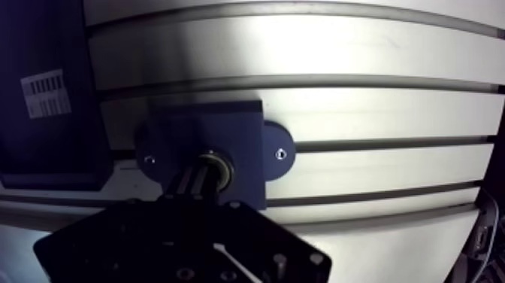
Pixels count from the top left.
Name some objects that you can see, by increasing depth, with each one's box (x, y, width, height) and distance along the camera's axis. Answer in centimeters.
- metal ring: [199, 151, 35, 40]; 18.1 cm
- blue mounting block: [135, 101, 160, 108]; 18.2 cm

